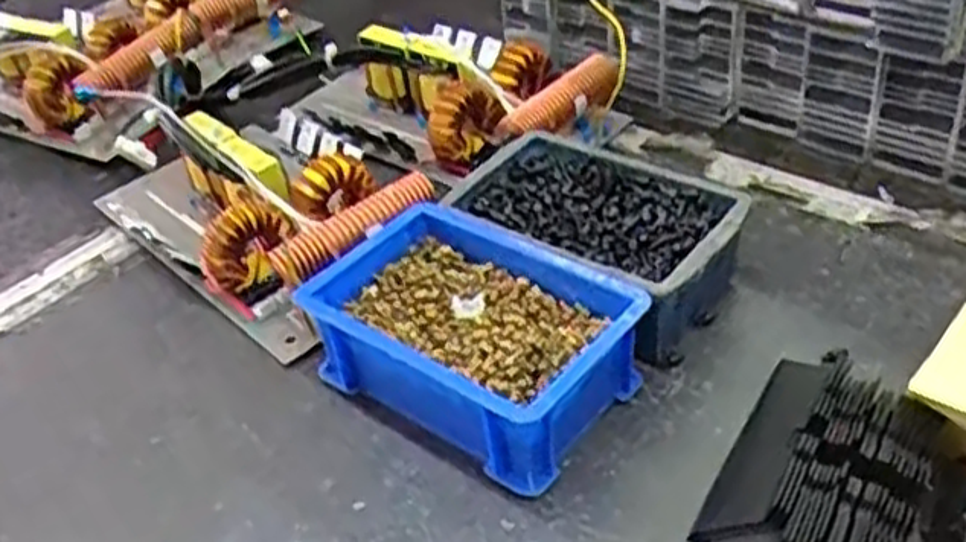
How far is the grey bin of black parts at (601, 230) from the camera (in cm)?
54.0
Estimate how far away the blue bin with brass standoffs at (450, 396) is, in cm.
48.5
